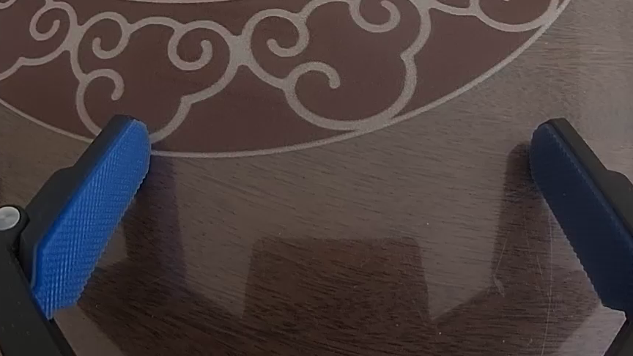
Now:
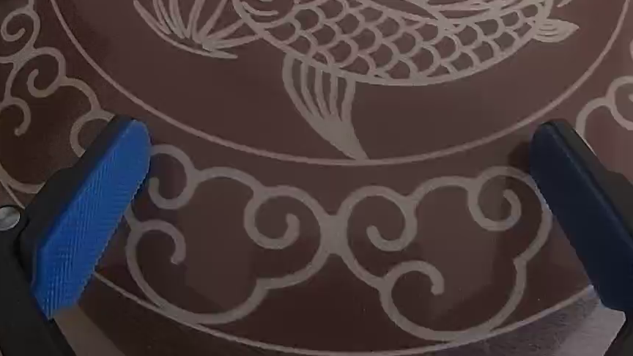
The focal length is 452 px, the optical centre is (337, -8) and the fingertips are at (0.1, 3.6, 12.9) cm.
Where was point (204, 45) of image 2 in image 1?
out of view
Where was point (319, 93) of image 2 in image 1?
out of view
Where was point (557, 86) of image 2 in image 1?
out of view
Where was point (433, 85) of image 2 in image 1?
out of view
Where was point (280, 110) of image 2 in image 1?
out of view
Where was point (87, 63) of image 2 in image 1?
out of view
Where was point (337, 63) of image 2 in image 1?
out of view
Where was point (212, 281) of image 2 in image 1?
[145, 108]
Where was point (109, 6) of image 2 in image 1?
out of view
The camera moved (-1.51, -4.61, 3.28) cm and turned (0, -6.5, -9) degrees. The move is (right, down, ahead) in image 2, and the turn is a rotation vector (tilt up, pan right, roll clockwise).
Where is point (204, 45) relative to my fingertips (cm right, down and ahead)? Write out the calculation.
Same point in image 1: out of view, so can't triangulate
Estimated depth ≈ 13.1 cm
Right of the camera ≈ -4.0 cm
Down from the camera ≈ 1.6 cm
Offset = (right, down, depth) − fingertips = (-4.0, 1.6, 13.1) − (0.1, 3.6, 12.9) = (-4.1, -2.0, 0.2) cm
Between the fingers? no
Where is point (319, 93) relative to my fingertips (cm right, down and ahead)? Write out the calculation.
Same point in image 1: out of view, so can't triangulate
Estimated depth ≈ 12.3 cm
Right of the camera = (x − centre x) × depth ÷ focal length = (319 − 337) × 12.3 ÷ 452 = -0.5 cm
Down from the camera = (y − centre y) × depth ÷ focal length = (93 − (-8)) × 12.3 ÷ 452 = 2.7 cm
Offset = (right, down, depth) − fingertips = (-0.5, 2.7, 12.3) − (0.1, 3.6, 12.9) = (-0.6, -0.9, -0.6) cm
Between the fingers? yes
